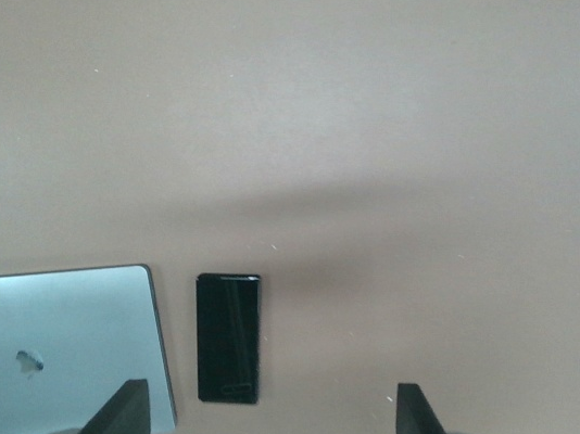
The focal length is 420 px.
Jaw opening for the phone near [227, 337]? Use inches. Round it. 3 in.
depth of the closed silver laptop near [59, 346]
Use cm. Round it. 49 cm.
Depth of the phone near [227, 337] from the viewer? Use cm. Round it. 49 cm.
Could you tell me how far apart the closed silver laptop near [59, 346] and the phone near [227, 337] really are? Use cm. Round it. 20 cm.
